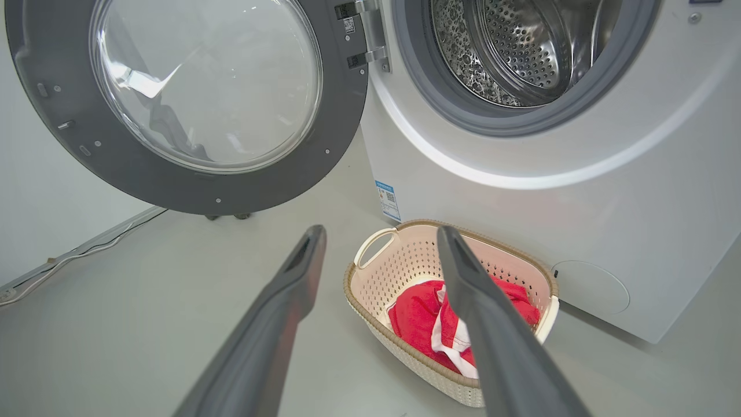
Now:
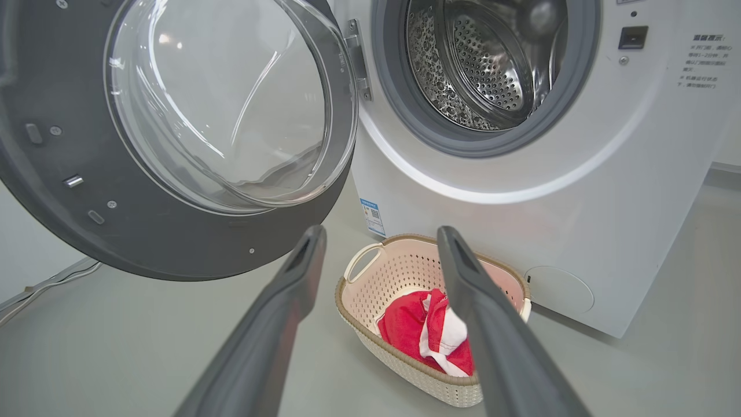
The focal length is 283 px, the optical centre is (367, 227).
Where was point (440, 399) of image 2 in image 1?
[451, 397]
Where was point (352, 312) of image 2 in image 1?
[361, 299]
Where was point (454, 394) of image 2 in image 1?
[467, 394]
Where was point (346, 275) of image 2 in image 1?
[356, 261]
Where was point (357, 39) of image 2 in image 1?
[375, 1]
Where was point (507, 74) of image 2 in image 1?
[542, 47]
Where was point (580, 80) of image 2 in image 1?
[634, 45]
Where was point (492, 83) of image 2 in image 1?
[524, 57]
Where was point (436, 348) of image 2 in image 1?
[449, 344]
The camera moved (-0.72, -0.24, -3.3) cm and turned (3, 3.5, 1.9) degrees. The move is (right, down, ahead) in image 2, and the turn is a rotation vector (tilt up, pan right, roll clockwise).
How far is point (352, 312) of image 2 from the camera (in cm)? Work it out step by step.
Match in image 1: (361, 299)
Lens distortion: small
With the camera's turn undone = (361, 299) rotated by (-3, -3.5, -1.9) degrees = (346, 316)
Shift in x = 346 − 352 = -6 px, too small to triangulate
Depth by eye ≈ 51.8 cm
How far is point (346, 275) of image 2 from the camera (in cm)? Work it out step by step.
Match in image 1: (356, 261)
Lens distortion: small
With the camera's turn undone = (356, 261) rotated by (-3, -3.5, -1.9) degrees = (340, 277)
Shift in x = 340 − 346 = -6 px, too small to triangulate
Depth by eye ≈ 51.8 cm
